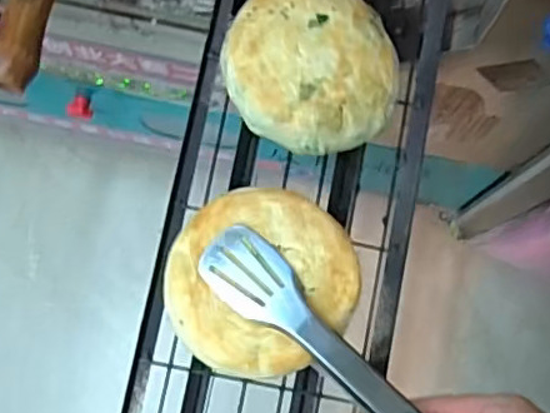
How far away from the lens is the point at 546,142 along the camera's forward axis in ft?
2.367

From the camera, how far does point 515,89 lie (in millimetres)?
607

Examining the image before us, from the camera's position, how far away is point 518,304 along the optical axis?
1.186m

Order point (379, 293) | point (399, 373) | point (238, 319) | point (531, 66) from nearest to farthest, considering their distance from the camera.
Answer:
point (238, 319), point (379, 293), point (531, 66), point (399, 373)

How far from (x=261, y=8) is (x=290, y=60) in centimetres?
4.2

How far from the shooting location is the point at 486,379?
1.171m

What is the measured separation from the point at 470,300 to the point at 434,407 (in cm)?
78.7

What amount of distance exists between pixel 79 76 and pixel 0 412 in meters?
0.603

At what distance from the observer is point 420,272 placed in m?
1.161

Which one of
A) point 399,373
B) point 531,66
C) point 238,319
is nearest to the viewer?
point 238,319

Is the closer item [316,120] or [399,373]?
[316,120]

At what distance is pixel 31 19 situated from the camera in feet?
1.531

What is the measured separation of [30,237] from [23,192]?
0.075 meters

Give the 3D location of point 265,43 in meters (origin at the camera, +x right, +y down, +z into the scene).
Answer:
(-0.006, -0.105, 0.457)

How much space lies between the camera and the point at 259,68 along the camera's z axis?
1.487ft

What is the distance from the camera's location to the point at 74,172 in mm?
1201

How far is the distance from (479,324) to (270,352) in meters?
0.852

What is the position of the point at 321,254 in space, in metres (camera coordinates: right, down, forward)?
(0.029, 0.030, 0.430)

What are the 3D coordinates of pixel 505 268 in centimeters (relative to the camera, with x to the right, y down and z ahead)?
(39.5, 10.6, 118.8)

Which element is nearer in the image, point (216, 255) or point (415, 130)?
point (216, 255)

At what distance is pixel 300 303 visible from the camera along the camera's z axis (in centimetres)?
42.2

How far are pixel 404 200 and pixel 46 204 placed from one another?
840 mm

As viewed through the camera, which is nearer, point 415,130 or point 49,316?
point 415,130
